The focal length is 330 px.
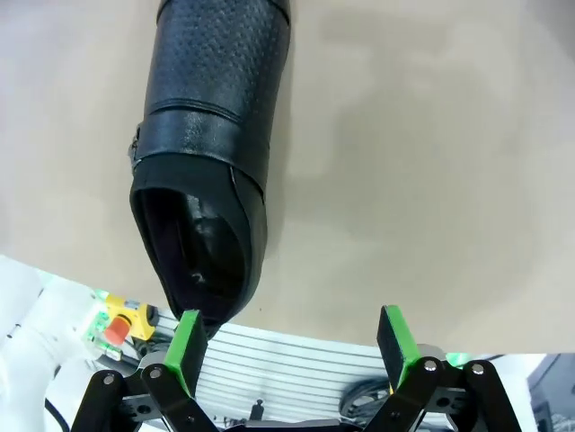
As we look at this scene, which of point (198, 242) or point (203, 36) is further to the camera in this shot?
point (198, 242)

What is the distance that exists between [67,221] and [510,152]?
0.414m

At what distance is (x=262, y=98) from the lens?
0.164 metres

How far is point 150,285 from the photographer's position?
0.317 m

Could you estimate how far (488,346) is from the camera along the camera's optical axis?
0.295 meters

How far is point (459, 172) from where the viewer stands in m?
0.213

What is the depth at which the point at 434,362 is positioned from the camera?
95mm

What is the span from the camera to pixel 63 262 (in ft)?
1.076

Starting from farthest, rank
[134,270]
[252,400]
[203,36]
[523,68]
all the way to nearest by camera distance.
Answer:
[252,400] > [134,270] > [523,68] > [203,36]

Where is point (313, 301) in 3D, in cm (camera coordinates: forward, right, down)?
(29.3, 2.3, 7.2)

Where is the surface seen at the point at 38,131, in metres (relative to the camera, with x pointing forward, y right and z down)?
(0.246, -0.246, -0.090)

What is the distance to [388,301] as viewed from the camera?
0.920 feet

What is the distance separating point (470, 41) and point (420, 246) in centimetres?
16.0

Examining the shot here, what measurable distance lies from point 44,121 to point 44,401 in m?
0.462

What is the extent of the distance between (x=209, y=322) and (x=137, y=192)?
9.0 cm

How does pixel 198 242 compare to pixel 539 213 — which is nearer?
pixel 198 242

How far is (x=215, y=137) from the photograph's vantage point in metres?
0.145

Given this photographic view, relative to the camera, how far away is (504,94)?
0.588 feet

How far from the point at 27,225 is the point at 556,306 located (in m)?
0.619

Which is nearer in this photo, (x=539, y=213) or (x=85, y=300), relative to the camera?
(x=539, y=213)

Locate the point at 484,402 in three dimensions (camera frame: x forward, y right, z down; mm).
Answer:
(72, 57, 52)

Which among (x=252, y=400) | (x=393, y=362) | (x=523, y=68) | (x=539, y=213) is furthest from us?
(x=252, y=400)

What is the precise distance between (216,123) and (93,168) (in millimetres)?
181
